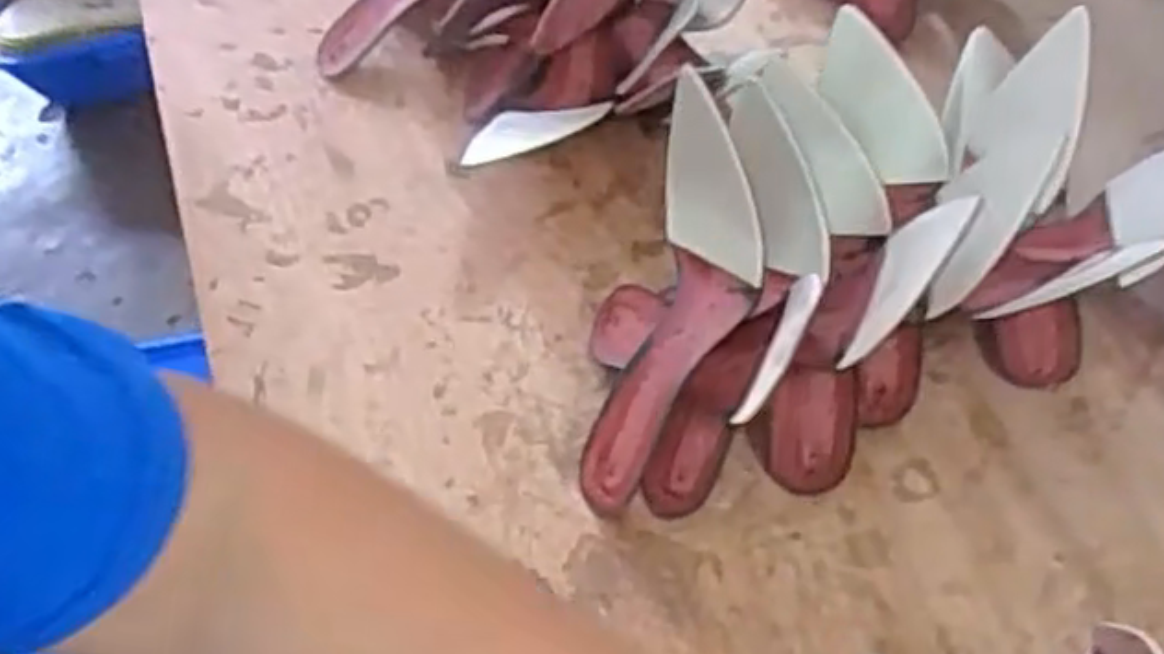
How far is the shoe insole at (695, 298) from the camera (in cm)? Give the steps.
Endpoints: (725, 121), (595, 512)
Physical span ≈ 24.3 cm
Apparent span = √((725 − 595)² + (512 − 121)²) = 412 px
Focal length ≈ 1240 px
Depth = focal length × physical span ÷ apparent span = 1240 × 24.3 ÷ 412 = 73.1 cm
